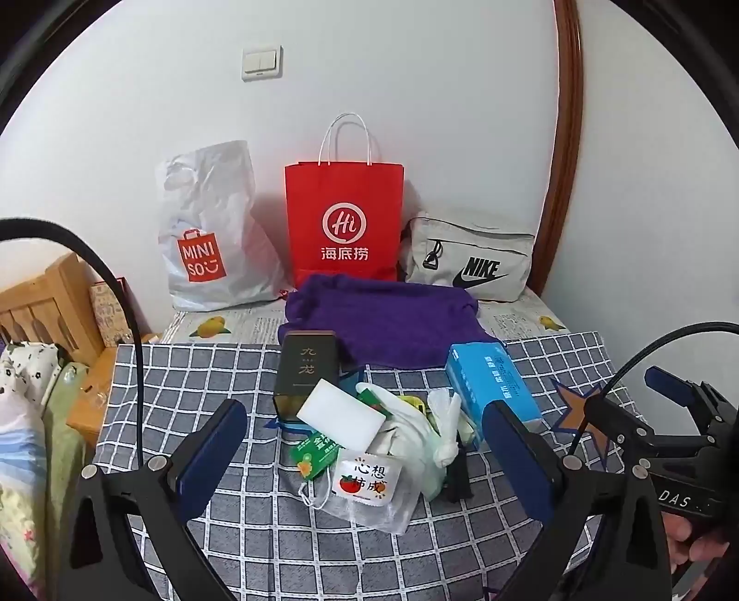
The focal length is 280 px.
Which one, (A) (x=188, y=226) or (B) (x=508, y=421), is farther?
(A) (x=188, y=226)

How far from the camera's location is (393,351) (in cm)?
42.7

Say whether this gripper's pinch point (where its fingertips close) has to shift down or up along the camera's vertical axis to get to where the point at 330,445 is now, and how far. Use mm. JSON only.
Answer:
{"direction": "down", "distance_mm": 104}

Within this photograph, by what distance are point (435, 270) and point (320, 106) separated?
448mm

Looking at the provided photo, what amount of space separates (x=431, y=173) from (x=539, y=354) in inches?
18.77

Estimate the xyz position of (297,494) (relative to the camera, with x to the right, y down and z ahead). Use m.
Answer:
(-0.074, 0.191, 0.267)

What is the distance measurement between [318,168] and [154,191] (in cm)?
43.8

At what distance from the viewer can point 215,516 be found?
227mm

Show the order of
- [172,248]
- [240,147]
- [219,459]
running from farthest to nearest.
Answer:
[172,248], [240,147], [219,459]

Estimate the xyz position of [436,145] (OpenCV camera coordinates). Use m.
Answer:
(0.172, -0.418, 0.565)

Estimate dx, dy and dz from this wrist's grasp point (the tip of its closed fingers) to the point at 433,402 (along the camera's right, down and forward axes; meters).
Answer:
(0.079, 0.058, 0.177)

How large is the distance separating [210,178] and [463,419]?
0.527 metres

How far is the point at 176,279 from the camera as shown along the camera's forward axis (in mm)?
475

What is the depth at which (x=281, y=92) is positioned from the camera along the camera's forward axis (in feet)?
1.455

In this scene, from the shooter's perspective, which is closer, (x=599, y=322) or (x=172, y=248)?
(x=172, y=248)

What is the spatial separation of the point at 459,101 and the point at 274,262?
0.580 metres

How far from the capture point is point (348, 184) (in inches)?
19.19

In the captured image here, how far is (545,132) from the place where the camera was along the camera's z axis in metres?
0.542

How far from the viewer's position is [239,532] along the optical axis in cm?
21.9

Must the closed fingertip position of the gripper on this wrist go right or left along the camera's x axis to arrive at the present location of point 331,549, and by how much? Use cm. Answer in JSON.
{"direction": "left", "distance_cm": 3.2}

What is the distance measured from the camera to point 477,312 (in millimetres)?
536

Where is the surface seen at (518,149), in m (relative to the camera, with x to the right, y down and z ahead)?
(0.416, -0.463, 0.577)

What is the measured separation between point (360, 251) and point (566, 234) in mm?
627

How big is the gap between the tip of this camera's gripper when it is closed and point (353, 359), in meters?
0.306

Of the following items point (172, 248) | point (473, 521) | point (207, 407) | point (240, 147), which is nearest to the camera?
point (473, 521)

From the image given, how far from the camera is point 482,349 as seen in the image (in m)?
0.395

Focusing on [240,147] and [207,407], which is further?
[240,147]
